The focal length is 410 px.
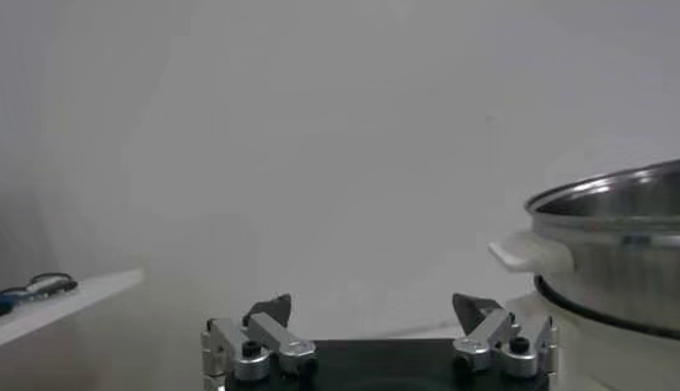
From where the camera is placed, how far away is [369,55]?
0.664 meters

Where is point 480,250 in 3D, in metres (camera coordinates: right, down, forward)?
(0.231, 0.090, 0.661)

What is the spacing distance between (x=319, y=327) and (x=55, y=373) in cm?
53.7

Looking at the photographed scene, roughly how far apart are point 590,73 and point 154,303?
32.86 inches

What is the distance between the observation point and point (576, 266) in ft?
0.914

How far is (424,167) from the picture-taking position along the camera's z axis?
66.3 centimetres

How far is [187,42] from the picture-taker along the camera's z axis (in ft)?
2.307

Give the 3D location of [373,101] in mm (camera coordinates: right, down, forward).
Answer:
(55, -153, 668)

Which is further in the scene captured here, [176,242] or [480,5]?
[176,242]

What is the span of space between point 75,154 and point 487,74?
73.1 cm

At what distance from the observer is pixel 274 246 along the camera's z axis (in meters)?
0.707

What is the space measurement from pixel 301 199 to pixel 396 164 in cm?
17.0

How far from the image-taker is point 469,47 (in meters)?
0.643

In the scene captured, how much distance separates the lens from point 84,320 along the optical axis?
76.9 centimetres

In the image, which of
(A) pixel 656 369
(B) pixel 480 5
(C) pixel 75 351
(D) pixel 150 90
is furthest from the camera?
(C) pixel 75 351

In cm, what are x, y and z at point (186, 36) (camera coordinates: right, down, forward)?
(-26.1, -27.0, 70.3)

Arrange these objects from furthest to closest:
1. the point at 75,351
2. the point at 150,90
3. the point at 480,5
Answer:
the point at 75,351 → the point at 150,90 → the point at 480,5

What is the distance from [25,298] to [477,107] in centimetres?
68.1

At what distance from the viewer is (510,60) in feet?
2.081

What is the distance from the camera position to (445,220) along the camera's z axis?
2.182 ft

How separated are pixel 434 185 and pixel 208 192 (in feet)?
1.277

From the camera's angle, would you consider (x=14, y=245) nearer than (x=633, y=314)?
No

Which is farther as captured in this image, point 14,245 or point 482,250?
point 14,245
